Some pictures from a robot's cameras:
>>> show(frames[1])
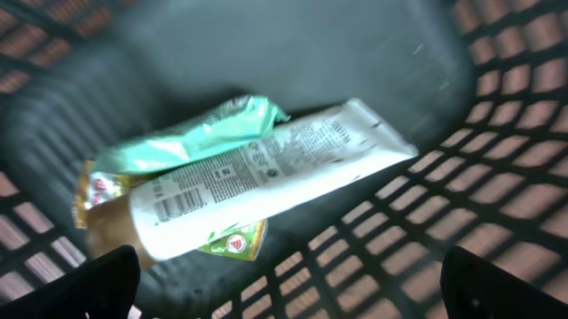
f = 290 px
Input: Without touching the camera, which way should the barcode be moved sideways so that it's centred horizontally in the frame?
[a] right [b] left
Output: a
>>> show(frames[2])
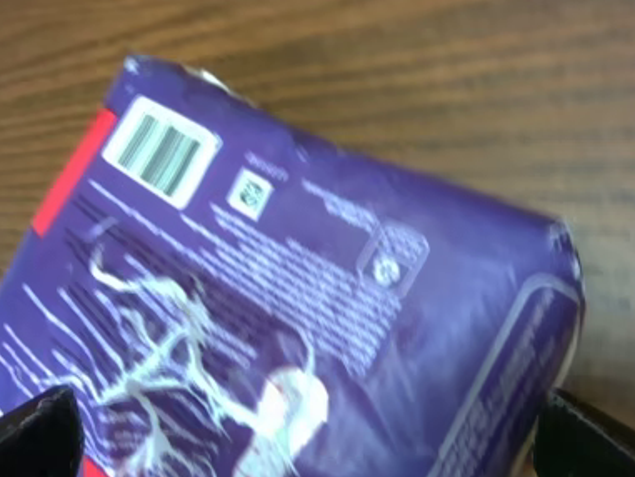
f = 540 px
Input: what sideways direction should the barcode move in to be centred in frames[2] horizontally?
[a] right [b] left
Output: a
